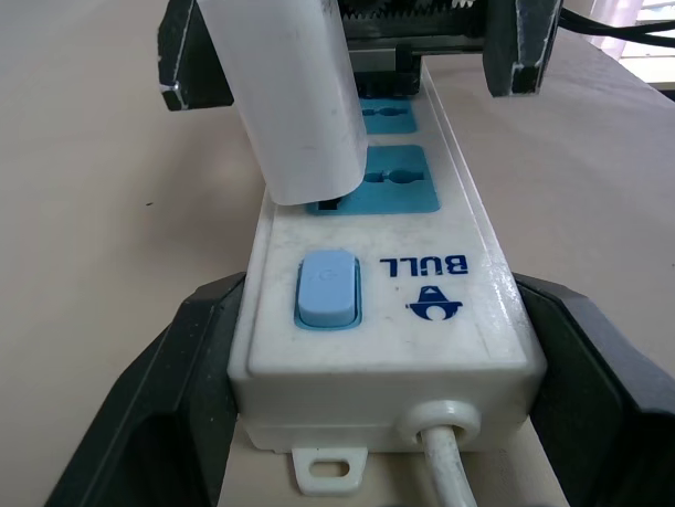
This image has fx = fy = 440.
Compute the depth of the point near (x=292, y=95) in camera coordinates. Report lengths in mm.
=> ~83 mm
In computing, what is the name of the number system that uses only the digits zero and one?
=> The binary system
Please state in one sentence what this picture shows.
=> The picture shows a white power strip with blue details lying on a pale surface between black gripper fingers, with a smooth white object above it.
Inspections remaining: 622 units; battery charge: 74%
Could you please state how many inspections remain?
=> There are 622 units left to inspect.
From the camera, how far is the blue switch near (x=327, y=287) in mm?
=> ~85 mm
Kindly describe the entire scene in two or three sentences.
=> A white power strip with blue sockets and a blue switch rests on a pale surface, with its white cord extending toward the bottom of the view. Black gripper parts appear on both sides and at the top, and a smooth white object hangs over part of the strip. Dark cables and a bright area are visible in the upper right corner.
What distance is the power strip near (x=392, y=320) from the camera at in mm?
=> ~83 mm
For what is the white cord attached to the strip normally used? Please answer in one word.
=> Electricity
